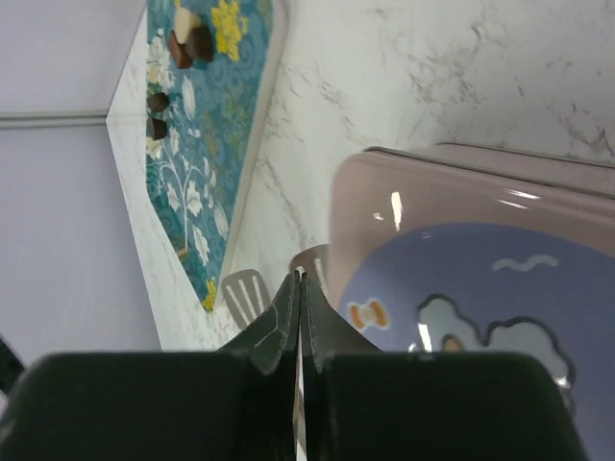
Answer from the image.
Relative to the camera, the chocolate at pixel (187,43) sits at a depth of fourteen inches.
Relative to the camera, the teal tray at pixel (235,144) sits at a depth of fourteen inches.
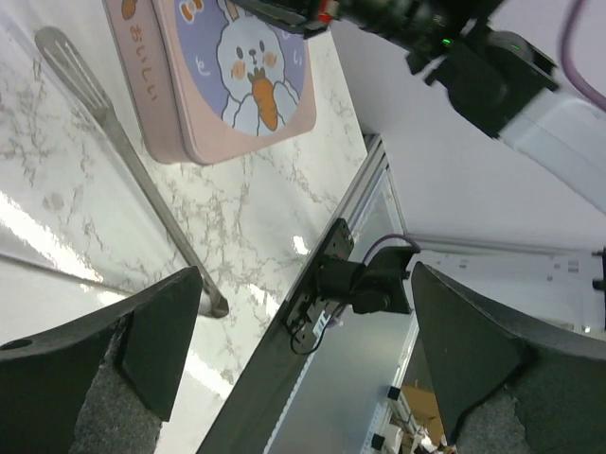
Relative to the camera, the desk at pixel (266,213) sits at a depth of eighteen inches.
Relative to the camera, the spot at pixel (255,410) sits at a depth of eighteen inches.
